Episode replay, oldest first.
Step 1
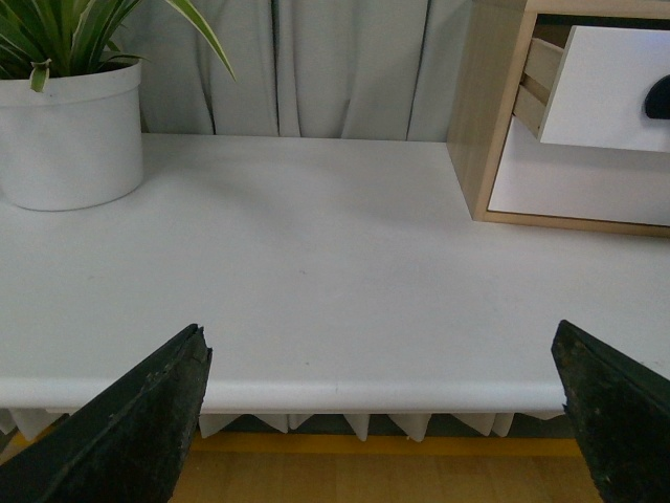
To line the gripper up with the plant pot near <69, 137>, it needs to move 26.1 cm to the left.
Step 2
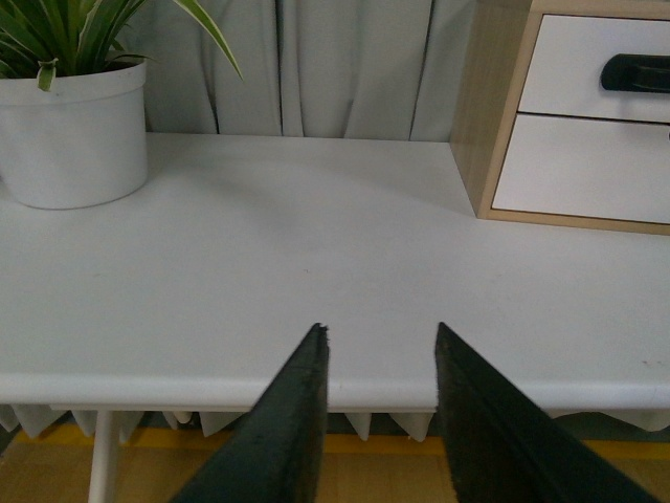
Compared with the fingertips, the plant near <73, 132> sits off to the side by 25.7 cm to the left.
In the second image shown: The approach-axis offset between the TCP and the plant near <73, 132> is 32.0 cm.
